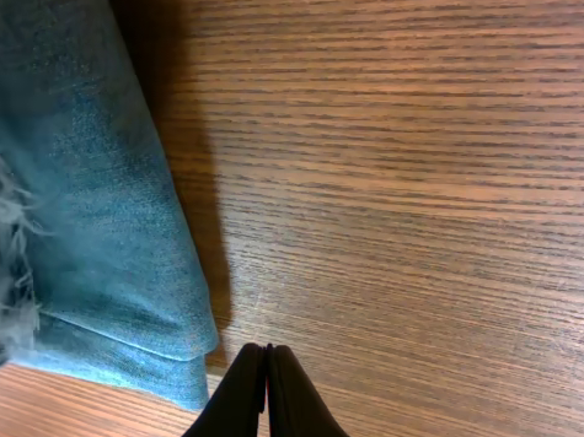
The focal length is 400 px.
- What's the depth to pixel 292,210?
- 13.7cm.
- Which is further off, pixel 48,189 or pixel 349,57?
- Pixel 48,189.
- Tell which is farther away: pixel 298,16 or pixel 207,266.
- Pixel 207,266.
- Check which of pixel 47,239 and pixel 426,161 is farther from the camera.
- Pixel 47,239.
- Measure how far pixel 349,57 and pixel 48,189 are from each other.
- 11.3cm.
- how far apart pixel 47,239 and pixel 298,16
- 12.6cm.
